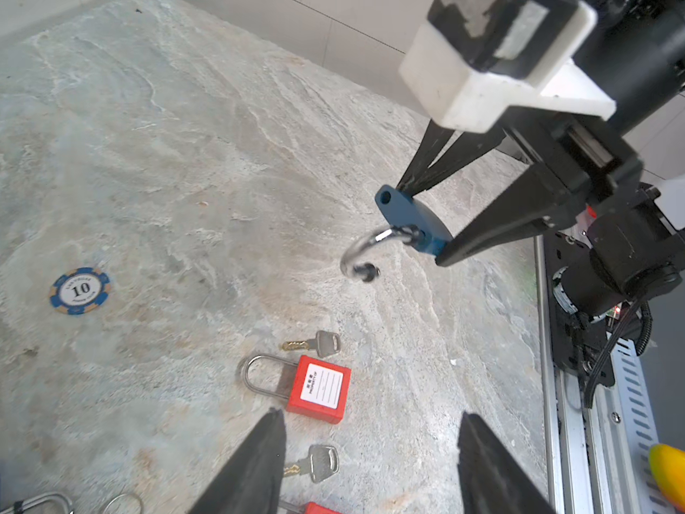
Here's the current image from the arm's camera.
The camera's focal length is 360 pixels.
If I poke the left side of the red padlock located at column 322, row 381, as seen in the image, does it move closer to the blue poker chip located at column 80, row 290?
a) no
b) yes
a
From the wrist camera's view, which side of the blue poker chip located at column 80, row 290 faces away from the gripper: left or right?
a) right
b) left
b
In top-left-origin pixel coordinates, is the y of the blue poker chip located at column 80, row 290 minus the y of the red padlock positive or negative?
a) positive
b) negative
b
